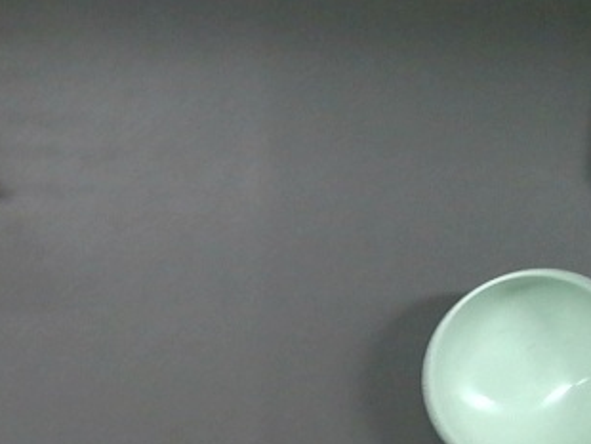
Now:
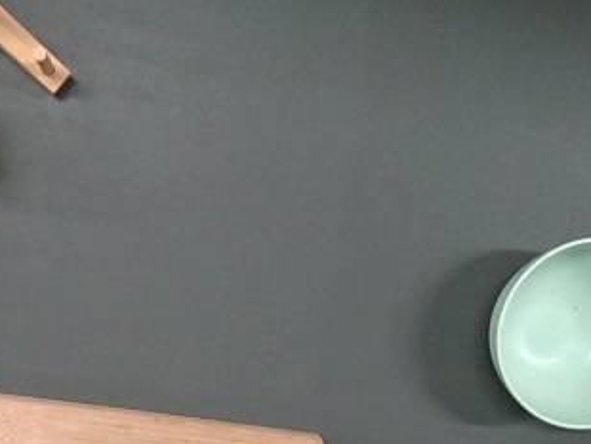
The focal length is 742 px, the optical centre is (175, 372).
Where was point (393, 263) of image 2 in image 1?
[324, 320]
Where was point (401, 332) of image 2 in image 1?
[342, 390]
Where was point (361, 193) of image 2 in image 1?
[281, 254]
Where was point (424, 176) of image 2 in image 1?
[343, 229]
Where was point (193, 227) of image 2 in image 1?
[119, 308]
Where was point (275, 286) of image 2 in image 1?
[206, 356]
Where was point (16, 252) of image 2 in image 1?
out of view
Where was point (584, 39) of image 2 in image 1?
[493, 70]
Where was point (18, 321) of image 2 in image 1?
out of view
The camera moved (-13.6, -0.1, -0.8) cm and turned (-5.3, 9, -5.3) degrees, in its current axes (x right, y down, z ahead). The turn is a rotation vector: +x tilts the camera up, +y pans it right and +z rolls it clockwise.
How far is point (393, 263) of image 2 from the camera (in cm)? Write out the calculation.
In image 1: (324, 320)
Lens distortion: small
Without the rotation = (324, 320) rotated by (5.3, -9, 5.3) degrees = (214, 261)
Disparity in x = 214 - 393 = -179 px
Pixels from centre = 214 - 175 = 39 px
Depth = (focal length * move right - pixels from centre * move ahead) / disparity = (742 * (-13.6) - 39 * (-0.8)) / (-179) = (-10091.2 - (-31.2)) / (-179) = -10060 / (-179) = 56.2 cm
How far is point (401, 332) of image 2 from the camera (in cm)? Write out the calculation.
In image 1: (342, 390)
Lens distortion: small
Without the rotation = (342, 390) rotated by (5.3, -9, 5.3) degrees = (224, 331)
Disparity in x = 224 - 401 = -177 px
Pixels from centre = 224 - 175 = 49 px
Depth = (focal length * move right - pixels from centre * move ahead) / disparity = (742 * (-13.6) - 49 * (-0.8)) / (-177) = (-10091.2 - (-39.2)) / (-177) = -10052 / (-177) = 56.8 cm
